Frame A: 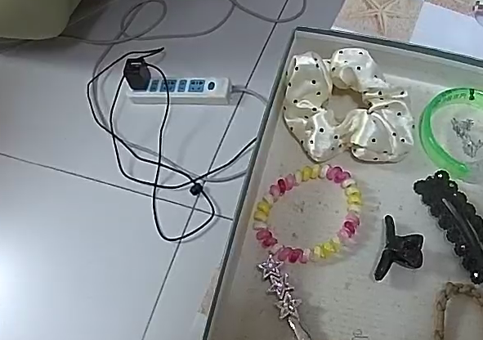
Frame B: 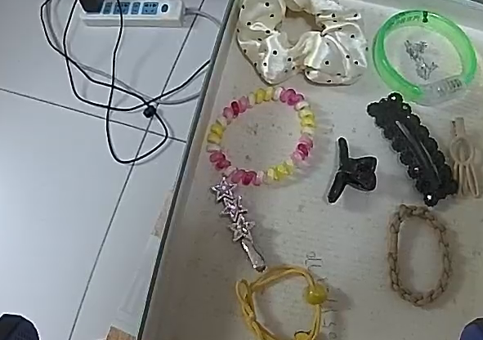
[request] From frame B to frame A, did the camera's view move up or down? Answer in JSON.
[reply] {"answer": "up"}
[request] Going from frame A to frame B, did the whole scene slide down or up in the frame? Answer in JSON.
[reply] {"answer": "up"}
